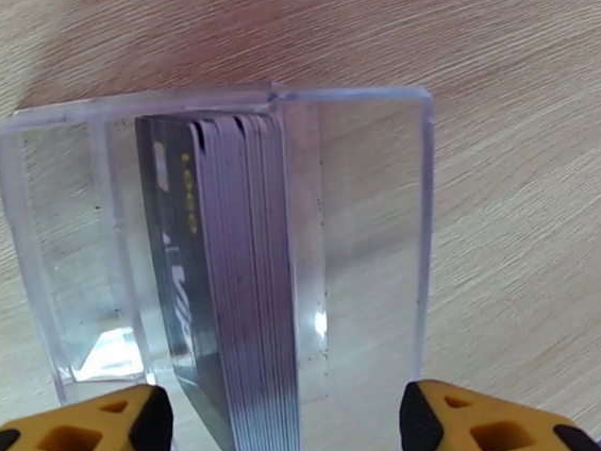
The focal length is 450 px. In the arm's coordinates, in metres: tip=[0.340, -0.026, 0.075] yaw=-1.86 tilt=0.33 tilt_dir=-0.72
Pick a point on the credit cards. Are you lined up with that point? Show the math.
Credit cards: pixel (235, 277)
Going straight down, the gripper lands at: (286, 391)
Offset right in the image ≈ -0.010 m
Offset up in the image ≈ 0.030 m
Image right, in the arm's axes = (cos(yaw), sin(yaw)) = (cos(-1.86), sin(-1.86)) = (-0.285, -0.958)
Image up, in the arm's axes = (-sin(yaw), cos(yaw)) = (0.958, -0.285)
Move = offset right · image right + offset up · image up = -0.010 · (-0.285, -0.958) + 0.030 · (0.958, -0.285) = (0.032, 0.001) m
New position = tip + move = (0.340, -0.026) + (0.032, 0.001) = (0.372, -0.025) m
Distance to move = √(0.032² + 0.001²) = 0.032 m
Lined up (within 0.02 m)? 0.032 ≥ 0.02, so no
